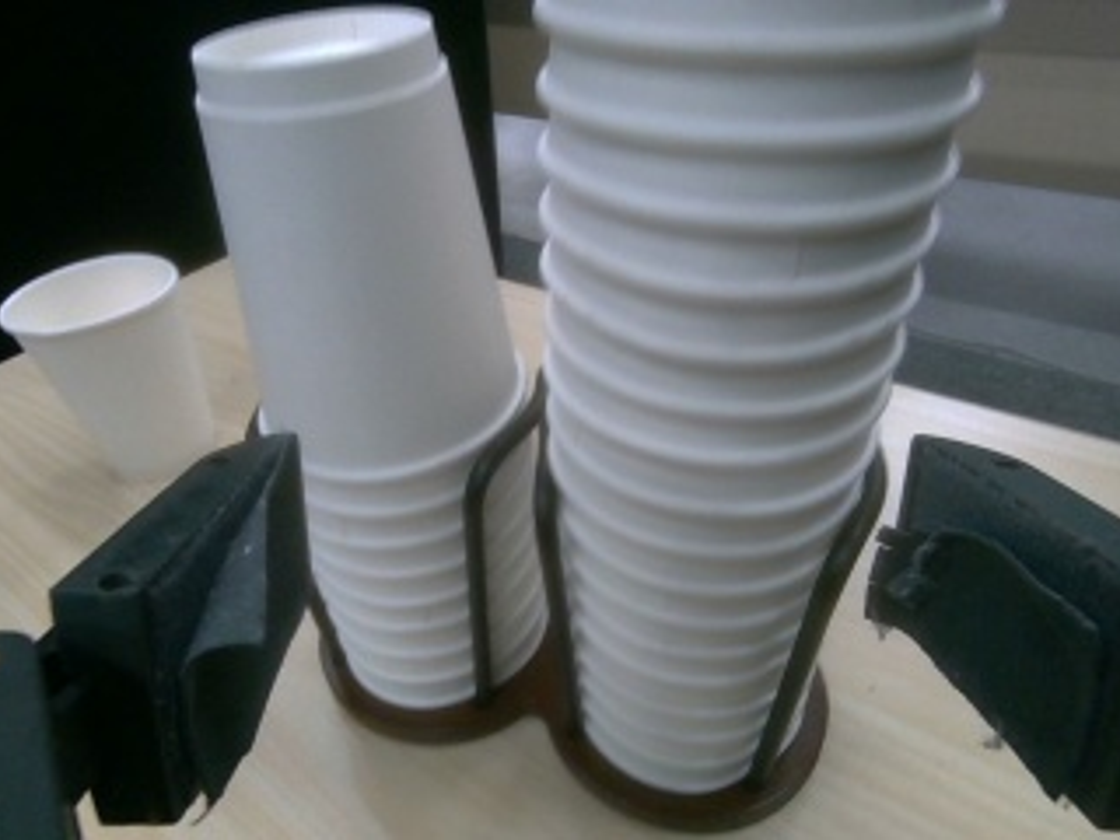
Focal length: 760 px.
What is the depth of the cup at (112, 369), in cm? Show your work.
Actual size ≈ 7.7 cm
Edges: (67, 405), (180, 317)
Apparent size = √((180 - 67)² + (405 - 317)²) = 143 px
Depth = focal length × actual size / apparent size = 760 × 7.7 / 143 = 40.9 cm
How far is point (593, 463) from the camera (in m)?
0.185
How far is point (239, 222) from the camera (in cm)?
19.3
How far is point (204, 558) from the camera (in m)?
0.071
